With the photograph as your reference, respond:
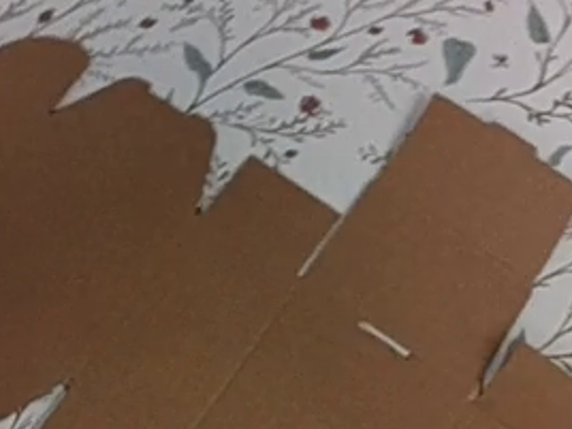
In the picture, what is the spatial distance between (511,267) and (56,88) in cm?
26.0

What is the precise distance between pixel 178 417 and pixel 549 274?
201mm

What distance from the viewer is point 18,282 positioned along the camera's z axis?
0.347 meters

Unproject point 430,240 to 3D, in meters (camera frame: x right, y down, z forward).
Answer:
(0.073, 0.013, 0.363)

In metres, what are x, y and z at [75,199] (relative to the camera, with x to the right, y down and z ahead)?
(-0.107, -0.008, 0.362)

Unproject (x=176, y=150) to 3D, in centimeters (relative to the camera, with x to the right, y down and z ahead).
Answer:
(-5.7, -3.3, 37.3)

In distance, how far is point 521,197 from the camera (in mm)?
373

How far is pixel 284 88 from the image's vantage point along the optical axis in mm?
388

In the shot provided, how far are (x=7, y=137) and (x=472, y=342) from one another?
0.265 m

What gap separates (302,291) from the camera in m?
0.352

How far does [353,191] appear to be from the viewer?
1.216ft

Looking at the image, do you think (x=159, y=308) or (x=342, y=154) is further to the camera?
(x=342, y=154)

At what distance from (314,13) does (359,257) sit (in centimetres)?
14.4

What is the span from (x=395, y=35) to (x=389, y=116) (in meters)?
0.052

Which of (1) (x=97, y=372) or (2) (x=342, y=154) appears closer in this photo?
(1) (x=97, y=372)

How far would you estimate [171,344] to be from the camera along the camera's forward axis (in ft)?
1.114

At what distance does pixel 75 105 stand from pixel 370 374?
208 millimetres

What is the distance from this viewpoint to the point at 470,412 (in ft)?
1.102

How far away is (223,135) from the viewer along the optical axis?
37.8 centimetres

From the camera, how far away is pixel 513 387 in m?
0.340

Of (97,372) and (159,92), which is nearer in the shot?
(97,372)
